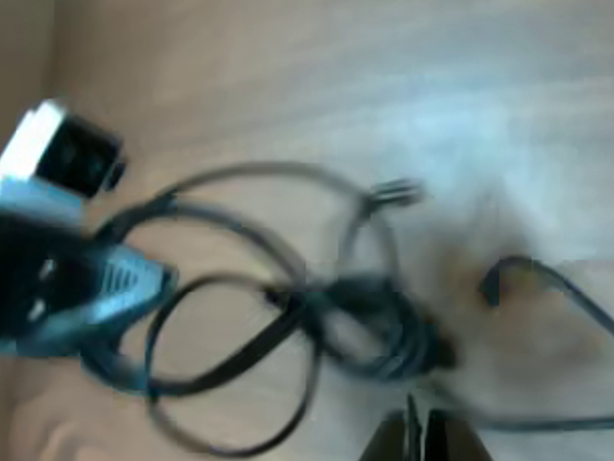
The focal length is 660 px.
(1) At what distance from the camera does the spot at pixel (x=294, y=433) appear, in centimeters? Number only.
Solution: 54.5
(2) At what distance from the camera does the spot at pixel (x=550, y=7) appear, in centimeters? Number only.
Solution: 38.8
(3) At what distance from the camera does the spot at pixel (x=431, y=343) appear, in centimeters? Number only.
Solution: 44.0
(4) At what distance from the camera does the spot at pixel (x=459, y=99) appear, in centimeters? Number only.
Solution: 43.9
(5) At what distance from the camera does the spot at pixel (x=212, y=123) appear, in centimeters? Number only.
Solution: 67.1
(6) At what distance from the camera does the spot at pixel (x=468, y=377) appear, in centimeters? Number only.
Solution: 41.8
